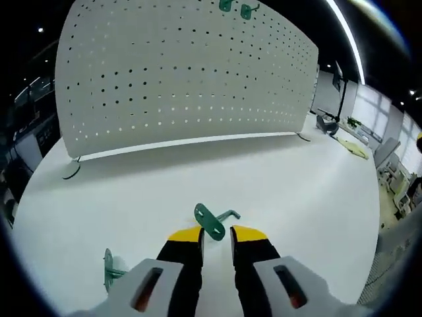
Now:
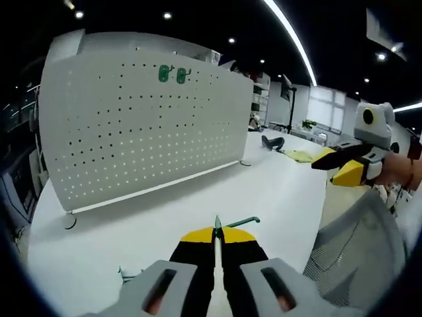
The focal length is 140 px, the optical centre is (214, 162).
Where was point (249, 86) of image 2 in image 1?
[315, 52]
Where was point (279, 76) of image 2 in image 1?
[328, 66]
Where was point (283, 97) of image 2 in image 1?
[335, 86]
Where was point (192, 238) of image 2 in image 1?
on the gripper
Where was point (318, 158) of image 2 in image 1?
moved
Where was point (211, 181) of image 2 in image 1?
[269, 146]
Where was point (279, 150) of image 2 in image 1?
[332, 135]
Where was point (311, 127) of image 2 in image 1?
[356, 126]
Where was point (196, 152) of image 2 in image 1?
[255, 105]
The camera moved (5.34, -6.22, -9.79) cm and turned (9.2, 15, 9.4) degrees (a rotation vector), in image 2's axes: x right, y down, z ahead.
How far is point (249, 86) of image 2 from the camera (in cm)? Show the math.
Match in image 1: (315, 52)
Lens distortion: too large to triangulate
Depth ≈ 49.9 cm
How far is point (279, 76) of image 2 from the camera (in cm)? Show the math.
Match in image 1: (328, 66)
Lens distortion: too large to triangulate
Depth ≈ 437.1 cm
